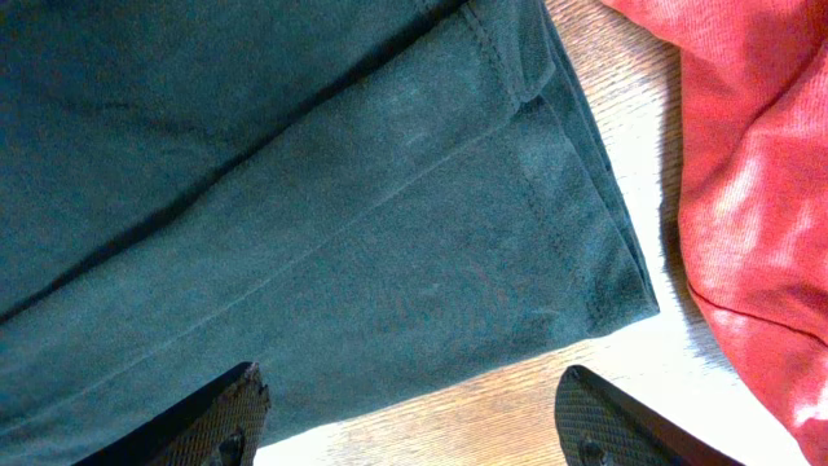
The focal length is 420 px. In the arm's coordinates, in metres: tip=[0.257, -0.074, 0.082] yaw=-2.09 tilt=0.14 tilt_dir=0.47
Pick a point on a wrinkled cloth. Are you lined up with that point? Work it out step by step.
Wrinkled cloth: at (312, 196)
Going straight down, the gripper lands at: (437, 239)
Error right in the image ~ -0.054 m
Error up in the image ~ 0.018 m
Image right, in the arm's axes = (cos(yaw), sin(yaw)) = (cos(-2.09), sin(-2.09)) = (-0.496, -0.868)
Image up, in the arm's axes = (-sin(yaw), cos(yaw)) = (0.868, -0.496)
Move = error right * image right + error up * image up = -0.054 * (-0.496, -0.868) + 0.018 * (0.868, -0.496) = (0.042, 0.038) m
New position = tip + move = (0.257, -0.074) + (0.042, 0.038) = (0.299, -0.036) m
Length of the move = sqrt(0.042**2 + 0.038**2) = 0.057 m
Lined up (within 0.02 m)? 0.057 >= 0.02, so no
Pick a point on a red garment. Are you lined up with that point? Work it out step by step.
Red garment: at (752, 43)
Going straight down, the gripper lands at: (437, 239)
Error right in the image ~ 0.087 m
Error up in the image ~ 0.075 m
Image right, in the arm's axes = (cos(yaw), sin(yaw)) = (cos(-2.09), sin(-2.09)) = (-0.496, -0.868)
Image up, in the arm's axes = (-sin(yaw), cos(yaw)) = (0.868, -0.496)
Move = error right * image right + error up * image up = 0.087 * (-0.496, -0.868) + 0.075 * (0.868, -0.496) = (0.022, -0.113) m
New position = tip + move = (0.257, -0.074) + (0.022, -0.113) = (0.279, -0.187) m
Length of the move = sqrt(0.022**2 + (-0.113)**2) = 0.115 m
Lined up (within 0.02 m)? 0.115 >= 0.02, so no
